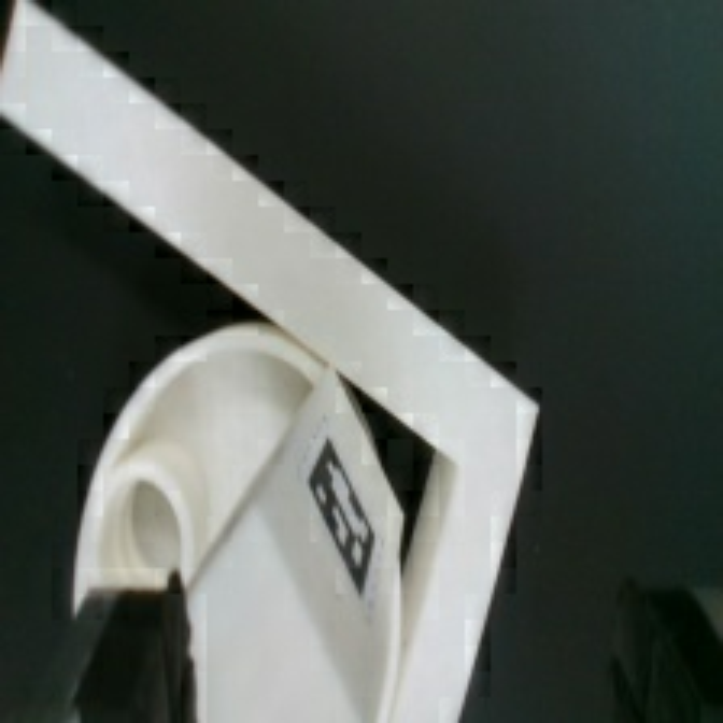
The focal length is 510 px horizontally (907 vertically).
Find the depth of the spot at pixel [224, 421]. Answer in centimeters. Approximately 17.7 cm.
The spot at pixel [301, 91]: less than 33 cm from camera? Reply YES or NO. YES
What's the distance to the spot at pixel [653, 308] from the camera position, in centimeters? 19.8 cm from the camera.
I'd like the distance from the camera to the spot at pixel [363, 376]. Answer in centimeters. Around 15.9 cm.
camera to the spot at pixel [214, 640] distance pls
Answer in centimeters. It's 9.8 cm away.
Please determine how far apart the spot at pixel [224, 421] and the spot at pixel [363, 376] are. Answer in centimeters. Estimated: 5.3 cm.
